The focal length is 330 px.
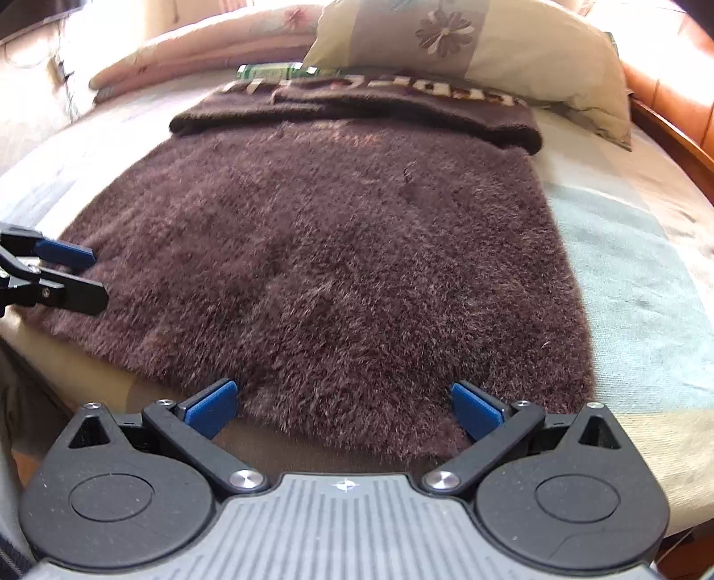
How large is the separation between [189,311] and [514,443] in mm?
171

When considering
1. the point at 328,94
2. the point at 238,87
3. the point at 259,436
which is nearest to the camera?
the point at 259,436

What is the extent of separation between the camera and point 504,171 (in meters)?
0.254

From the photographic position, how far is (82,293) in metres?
0.140

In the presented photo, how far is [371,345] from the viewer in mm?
156

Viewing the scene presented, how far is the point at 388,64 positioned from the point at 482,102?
0.873 feet

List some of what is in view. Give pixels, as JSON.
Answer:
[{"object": "bed", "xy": [646, 249]}]

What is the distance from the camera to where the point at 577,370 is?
135mm

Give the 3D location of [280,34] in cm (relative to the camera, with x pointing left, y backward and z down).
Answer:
(18.2, -67.7, -74.7)

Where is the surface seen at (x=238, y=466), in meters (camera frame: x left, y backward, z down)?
(0.023, -0.061, 0.034)

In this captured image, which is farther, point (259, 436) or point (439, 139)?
point (439, 139)

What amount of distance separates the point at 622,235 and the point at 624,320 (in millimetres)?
112

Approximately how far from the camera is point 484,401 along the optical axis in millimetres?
100

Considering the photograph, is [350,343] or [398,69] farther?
[398,69]

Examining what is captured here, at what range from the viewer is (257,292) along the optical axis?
0.180 meters

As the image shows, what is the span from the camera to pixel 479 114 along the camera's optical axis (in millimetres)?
323

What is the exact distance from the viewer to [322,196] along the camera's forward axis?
0.237 metres

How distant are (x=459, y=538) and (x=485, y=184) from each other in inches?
10.31
